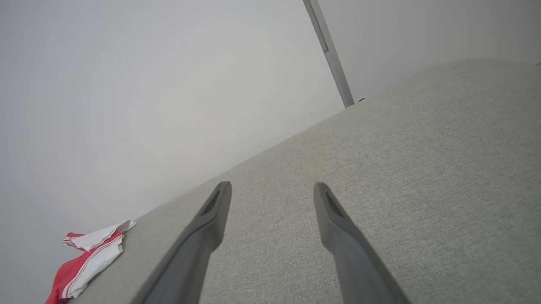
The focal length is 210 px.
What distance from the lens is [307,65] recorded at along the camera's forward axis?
1.914ft

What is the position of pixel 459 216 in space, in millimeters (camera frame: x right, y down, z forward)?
(159, 41, 172)

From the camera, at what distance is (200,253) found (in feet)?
0.242

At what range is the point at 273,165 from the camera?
388 millimetres

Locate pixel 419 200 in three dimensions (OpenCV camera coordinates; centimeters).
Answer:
(14.3, 3.2, 19.8)

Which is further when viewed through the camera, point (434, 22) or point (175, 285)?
point (434, 22)

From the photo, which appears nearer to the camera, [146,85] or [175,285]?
[175,285]

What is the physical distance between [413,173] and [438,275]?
4.22 inches

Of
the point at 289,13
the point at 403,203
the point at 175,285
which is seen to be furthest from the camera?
the point at 289,13

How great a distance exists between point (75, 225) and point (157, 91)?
838 mm

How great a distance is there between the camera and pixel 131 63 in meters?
0.580

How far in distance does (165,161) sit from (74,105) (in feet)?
1.063

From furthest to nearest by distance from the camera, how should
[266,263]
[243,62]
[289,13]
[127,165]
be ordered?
[127,165] > [243,62] > [289,13] > [266,263]

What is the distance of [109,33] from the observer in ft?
1.771

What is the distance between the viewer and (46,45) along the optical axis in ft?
1.803

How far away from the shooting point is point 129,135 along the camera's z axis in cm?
69.9

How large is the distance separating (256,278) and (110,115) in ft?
2.387

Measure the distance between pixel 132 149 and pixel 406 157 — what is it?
81.3 cm

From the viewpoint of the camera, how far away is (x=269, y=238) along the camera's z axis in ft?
0.841

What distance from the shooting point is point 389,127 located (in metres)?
0.303

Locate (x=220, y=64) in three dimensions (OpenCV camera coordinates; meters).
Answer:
(-0.144, -0.290, 0.583)

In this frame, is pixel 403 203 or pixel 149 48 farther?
pixel 149 48

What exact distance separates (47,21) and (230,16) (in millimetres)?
504
